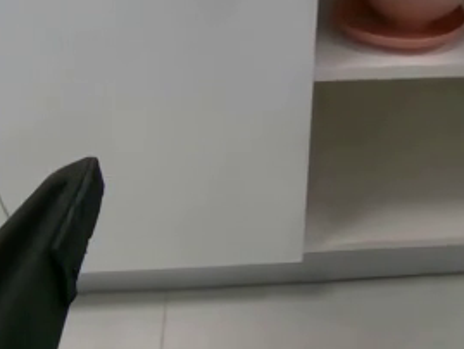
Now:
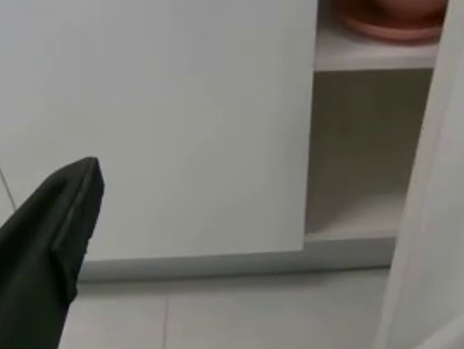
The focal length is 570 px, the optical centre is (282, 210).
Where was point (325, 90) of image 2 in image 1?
[326, 100]
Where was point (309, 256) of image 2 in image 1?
[310, 267]
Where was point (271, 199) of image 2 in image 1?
[270, 210]
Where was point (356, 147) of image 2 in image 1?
[356, 155]
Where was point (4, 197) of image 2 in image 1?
out of view
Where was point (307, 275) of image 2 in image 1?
[307, 286]
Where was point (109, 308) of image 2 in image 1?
[104, 319]
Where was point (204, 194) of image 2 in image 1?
[202, 205]
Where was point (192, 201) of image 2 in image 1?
[189, 212]
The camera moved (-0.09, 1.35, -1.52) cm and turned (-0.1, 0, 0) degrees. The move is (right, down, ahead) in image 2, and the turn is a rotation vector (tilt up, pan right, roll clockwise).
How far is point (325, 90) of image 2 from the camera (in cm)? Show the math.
Match in image 1: (326, 100)
Lens distortion: small
Without the rotation = (326, 100) rotated by (0.1, 0, 0) degrees = (326, 99)
Disparity in y = 99 - 90 = 9 px, too small to triangulate
Depth by eye ≈ 104.9 cm
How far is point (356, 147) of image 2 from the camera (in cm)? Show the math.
Match in image 1: (356, 155)
Lens distortion: small
Without the rotation = (356, 155) rotated by (0.1, 0, 0) degrees = (356, 154)
Disparity in y = 154 - 147 = 7 px, too small to triangulate
Depth by eye ≈ 95.9 cm
